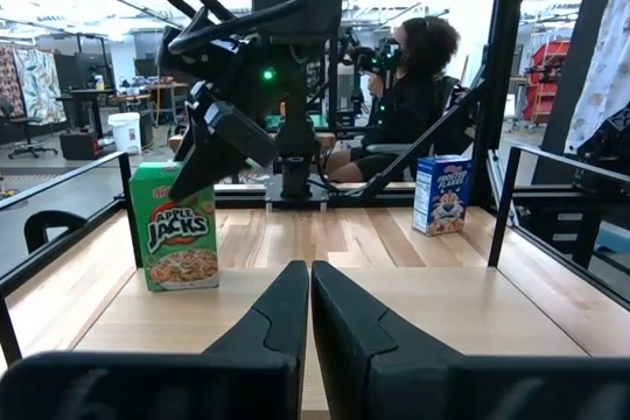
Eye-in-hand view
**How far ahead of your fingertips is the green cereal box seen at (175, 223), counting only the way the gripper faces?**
25.6 cm

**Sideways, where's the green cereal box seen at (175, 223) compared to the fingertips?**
left 11.4 cm

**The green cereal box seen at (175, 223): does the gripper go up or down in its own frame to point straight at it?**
down

